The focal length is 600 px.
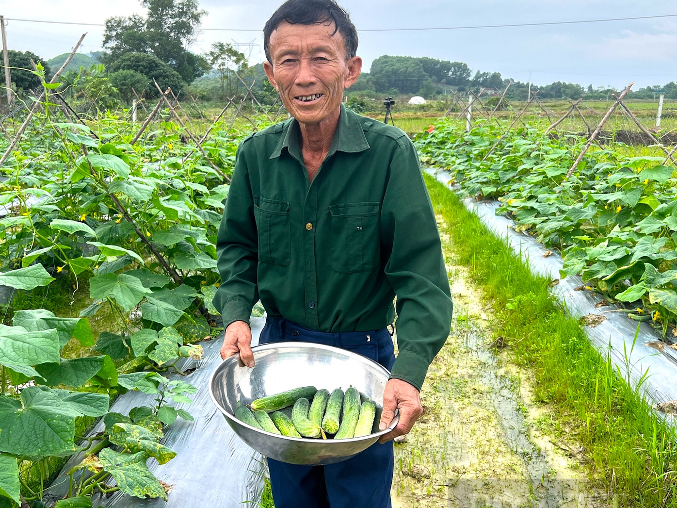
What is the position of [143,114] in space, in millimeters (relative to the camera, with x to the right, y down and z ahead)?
(-4693, -3359, 14258)

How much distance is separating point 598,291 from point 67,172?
4156 millimetres

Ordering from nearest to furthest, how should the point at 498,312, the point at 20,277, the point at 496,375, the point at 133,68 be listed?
1. the point at 20,277
2. the point at 496,375
3. the point at 498,312
4. the point at 133,68

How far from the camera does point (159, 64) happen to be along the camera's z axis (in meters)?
38.4

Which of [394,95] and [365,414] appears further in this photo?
[394,95]

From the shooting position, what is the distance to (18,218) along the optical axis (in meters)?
3.21

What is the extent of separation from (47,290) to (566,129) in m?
15.3

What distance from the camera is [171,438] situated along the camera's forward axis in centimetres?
269

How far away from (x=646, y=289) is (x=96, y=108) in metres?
6.21

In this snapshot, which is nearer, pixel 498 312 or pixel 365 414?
pixel 365 414

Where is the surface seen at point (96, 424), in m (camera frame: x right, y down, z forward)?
(-1.14, 0.80, 2.85)

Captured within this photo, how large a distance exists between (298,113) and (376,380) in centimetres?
88

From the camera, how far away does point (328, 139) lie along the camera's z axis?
6.36 feet

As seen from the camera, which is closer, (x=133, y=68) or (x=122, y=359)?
(x=122, y=359)

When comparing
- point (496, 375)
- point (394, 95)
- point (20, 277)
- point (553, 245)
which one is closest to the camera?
point (20, 277)

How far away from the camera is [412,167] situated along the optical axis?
1.84 meters

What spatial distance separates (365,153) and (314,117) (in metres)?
0.20

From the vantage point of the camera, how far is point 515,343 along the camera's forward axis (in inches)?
176

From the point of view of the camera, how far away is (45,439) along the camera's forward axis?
1.78m

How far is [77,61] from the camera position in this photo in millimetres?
41729

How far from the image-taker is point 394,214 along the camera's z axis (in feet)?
5.88

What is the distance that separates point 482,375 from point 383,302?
7.67 ft

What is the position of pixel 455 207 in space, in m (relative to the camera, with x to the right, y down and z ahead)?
(1.71, -0.68, 8.81)
